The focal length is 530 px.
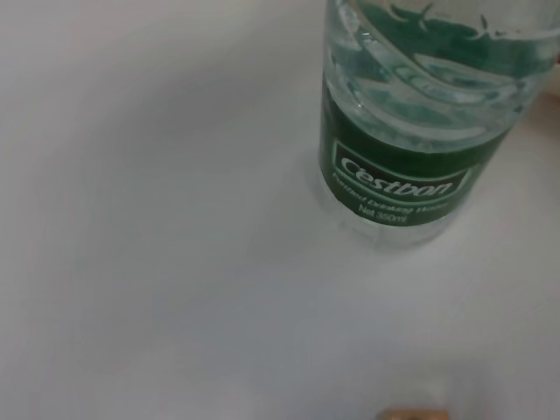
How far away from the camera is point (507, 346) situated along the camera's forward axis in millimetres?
199

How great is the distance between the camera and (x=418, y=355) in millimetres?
198

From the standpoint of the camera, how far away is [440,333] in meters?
0.201

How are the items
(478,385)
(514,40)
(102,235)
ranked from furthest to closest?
(102,235) > (478,385) > (514,40)

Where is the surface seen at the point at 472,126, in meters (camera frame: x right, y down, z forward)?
(0.047, -0.021, 0.133)

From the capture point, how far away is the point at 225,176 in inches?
9.09

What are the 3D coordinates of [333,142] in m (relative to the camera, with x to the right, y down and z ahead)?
(0.015, -0.022, 0.166)

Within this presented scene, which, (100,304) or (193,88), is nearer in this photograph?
(100,304)

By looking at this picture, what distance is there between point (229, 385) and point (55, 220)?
0.332 ft

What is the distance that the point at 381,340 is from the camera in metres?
0.201

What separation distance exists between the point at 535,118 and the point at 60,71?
0.222m

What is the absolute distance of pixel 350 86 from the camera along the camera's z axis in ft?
0.447

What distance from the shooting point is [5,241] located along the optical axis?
0.727ft

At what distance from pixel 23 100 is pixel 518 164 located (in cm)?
22.6

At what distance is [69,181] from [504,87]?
0.181 metres

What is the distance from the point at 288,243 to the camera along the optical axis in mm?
217

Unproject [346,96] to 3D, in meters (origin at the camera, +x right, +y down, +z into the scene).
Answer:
(0.016, -0.030, 0.140)

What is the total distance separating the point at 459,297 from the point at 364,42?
121mm

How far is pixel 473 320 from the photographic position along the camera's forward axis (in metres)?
0.203

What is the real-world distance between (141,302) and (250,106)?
0.330 feet

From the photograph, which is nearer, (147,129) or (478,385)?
(478,385)

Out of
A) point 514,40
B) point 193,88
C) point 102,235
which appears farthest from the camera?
point 193,88

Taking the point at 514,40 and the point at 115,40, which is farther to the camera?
the point at 115,40
